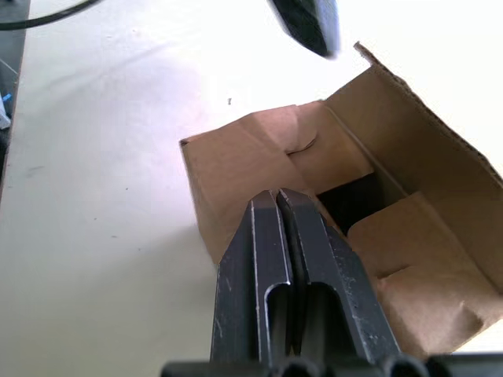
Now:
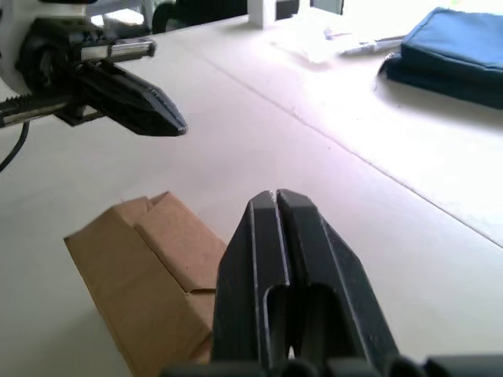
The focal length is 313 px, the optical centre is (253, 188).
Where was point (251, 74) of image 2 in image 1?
out of view
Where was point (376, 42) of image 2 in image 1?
out of view
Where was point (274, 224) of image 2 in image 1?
on the gripper
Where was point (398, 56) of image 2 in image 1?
out of view
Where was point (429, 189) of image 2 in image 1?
out of view
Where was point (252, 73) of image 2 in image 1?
out of view
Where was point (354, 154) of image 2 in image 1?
out of view
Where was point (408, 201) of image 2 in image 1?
out of view
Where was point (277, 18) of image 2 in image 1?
out of view
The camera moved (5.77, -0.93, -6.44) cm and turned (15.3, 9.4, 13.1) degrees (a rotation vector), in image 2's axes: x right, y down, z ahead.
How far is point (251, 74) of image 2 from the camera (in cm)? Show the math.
Match in image 1: out of view, so can't triangulate
Depth ≈ 48.9 cm
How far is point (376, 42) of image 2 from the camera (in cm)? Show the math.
Match in image 1: out of view, so can't triangulate
Depth ≈ 51.2 cm
